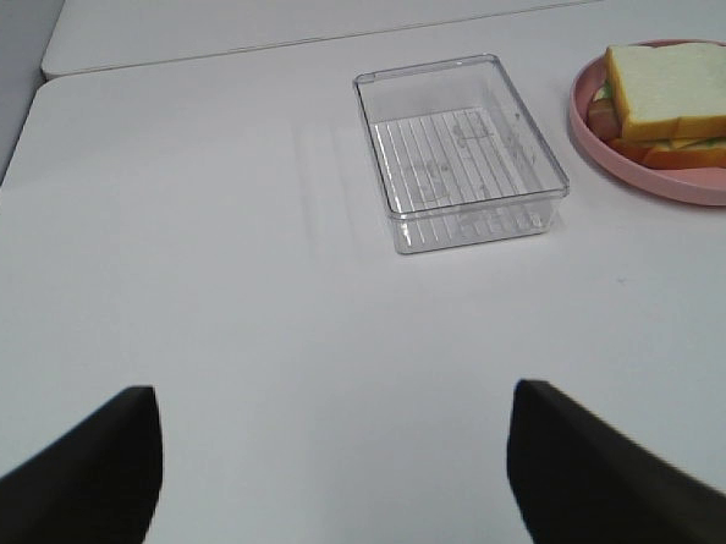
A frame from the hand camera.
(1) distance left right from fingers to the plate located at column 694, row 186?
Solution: right: 28 centimetres
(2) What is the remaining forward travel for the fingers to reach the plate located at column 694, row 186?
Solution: 35 centimetres
